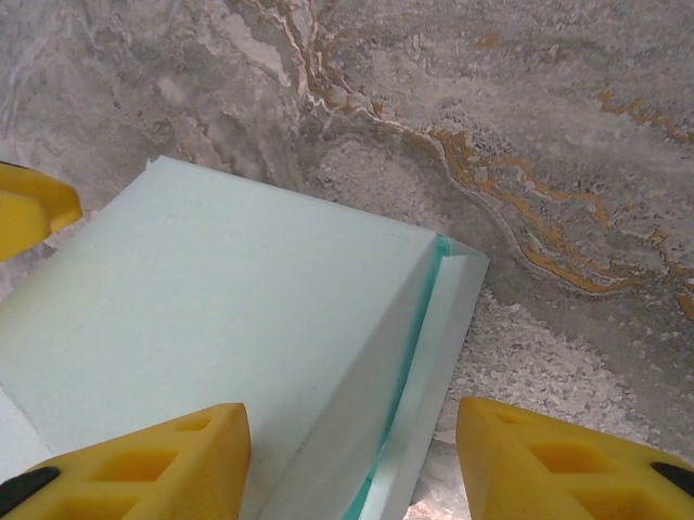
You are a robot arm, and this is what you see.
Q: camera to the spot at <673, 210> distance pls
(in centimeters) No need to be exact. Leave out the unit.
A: 12
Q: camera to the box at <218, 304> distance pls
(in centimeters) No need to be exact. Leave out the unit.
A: 13
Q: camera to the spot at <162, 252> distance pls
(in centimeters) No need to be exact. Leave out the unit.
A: 15
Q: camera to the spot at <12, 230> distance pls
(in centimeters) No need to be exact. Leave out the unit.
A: 15
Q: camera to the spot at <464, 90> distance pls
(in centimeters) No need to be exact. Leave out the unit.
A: 16
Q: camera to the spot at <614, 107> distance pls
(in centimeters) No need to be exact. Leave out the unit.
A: 13
